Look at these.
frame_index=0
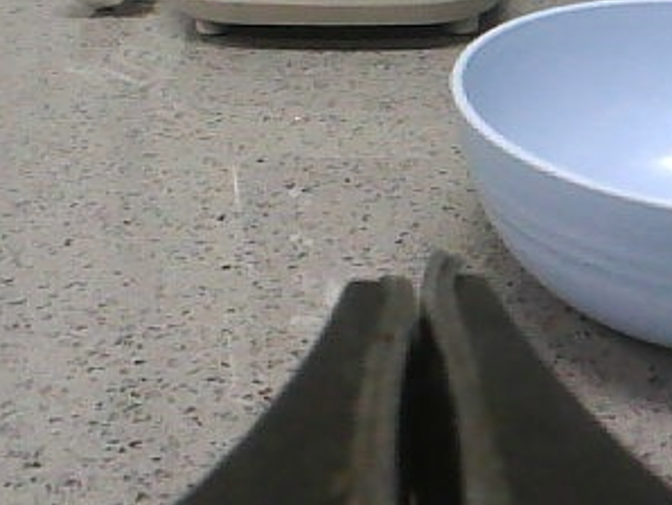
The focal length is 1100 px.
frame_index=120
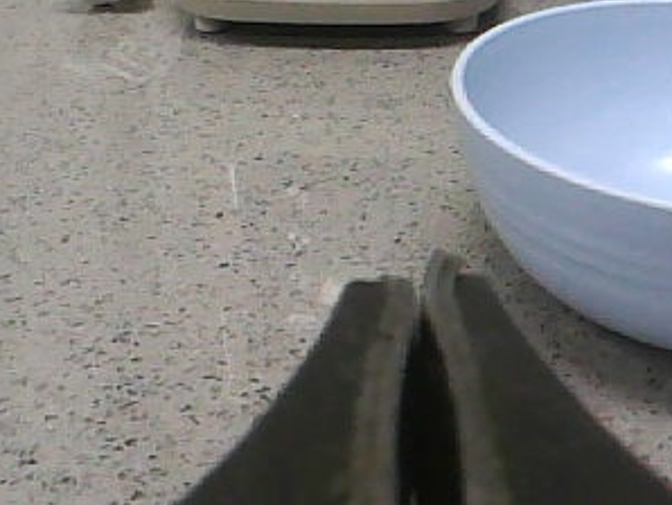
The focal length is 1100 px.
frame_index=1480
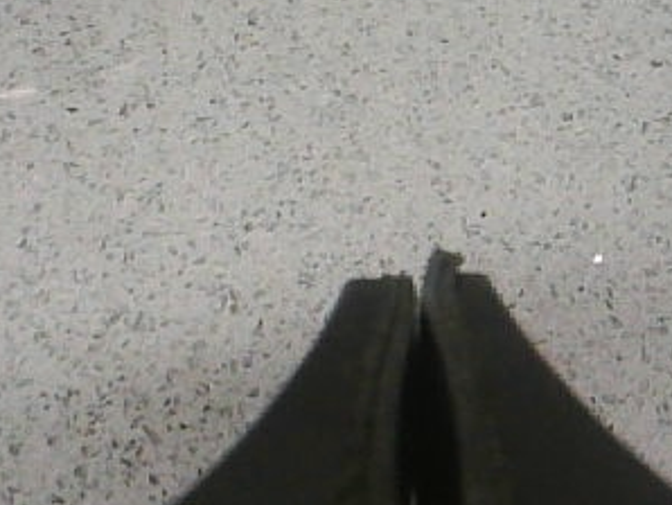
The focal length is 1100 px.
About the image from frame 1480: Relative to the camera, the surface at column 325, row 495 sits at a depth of 8 cm.
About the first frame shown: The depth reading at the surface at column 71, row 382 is 26 cm.
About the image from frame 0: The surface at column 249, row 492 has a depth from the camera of 8 cm.
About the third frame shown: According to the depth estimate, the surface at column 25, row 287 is 29 cm from the camera.
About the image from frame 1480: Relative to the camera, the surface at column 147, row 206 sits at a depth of 30 cm.
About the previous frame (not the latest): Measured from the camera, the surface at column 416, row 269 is 30 cm away.
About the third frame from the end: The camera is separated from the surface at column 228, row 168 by 36 cm.
